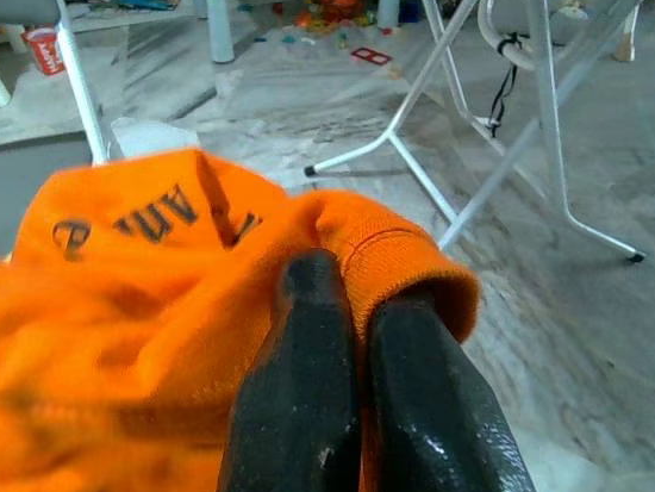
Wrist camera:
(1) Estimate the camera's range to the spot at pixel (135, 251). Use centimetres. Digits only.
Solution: 14.4
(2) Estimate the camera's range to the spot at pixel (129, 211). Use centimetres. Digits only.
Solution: 16.1
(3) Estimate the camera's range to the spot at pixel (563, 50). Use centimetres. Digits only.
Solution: 79.7
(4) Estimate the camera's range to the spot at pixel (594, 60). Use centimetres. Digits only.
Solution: 75.7
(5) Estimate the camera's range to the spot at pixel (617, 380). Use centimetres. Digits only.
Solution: 89.4
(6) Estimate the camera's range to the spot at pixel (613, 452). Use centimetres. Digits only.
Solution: 81.4
